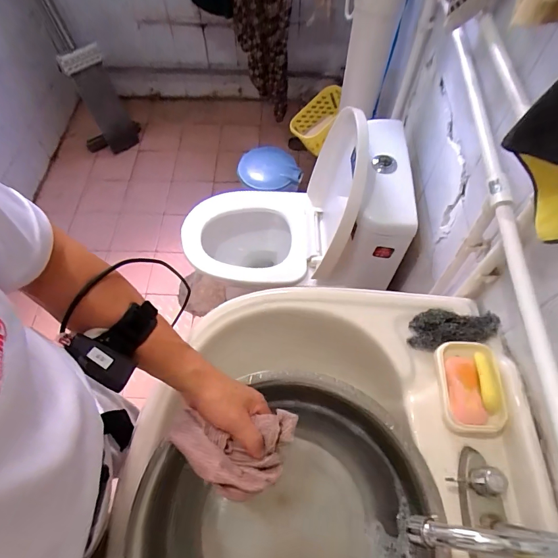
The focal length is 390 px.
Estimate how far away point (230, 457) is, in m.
0.417
